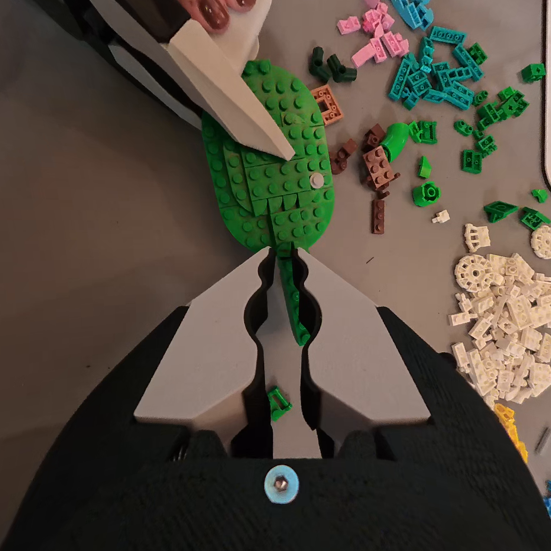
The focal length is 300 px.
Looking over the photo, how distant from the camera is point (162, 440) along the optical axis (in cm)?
6.1

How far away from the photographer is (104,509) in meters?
0.048

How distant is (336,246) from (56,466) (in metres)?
0.176

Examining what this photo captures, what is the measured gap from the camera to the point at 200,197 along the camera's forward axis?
0.600ft

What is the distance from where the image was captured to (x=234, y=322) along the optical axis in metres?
0.090

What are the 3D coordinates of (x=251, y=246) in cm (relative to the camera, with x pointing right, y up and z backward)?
(-1.2, 1.6, -15.8)

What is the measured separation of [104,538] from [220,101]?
0.137m

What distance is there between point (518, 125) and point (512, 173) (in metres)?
0.045

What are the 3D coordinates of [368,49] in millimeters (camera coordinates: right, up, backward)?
(67, 162, -212)

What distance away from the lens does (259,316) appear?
0.351 ft

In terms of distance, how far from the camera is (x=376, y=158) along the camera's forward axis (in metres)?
0.201

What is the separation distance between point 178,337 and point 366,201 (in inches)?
6.74

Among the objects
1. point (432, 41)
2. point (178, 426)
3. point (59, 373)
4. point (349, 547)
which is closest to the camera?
point (349, 547)

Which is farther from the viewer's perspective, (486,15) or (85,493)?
(486,15)

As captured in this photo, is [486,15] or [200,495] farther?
[486,15]

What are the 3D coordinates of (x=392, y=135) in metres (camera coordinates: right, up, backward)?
(0.081, 0.097, -0.204)

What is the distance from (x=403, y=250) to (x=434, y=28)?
0.574ft

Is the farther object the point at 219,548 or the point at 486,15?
the point at 486,15

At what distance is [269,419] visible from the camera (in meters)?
0.183

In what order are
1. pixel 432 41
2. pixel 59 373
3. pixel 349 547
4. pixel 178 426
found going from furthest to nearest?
pixel 432 41, pixel 59 373, pixel 178 426, pixel 349 547

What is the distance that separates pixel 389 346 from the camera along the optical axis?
3.17 inches

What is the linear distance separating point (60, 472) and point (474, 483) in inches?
2.97

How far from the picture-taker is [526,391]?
22.6 centimetres
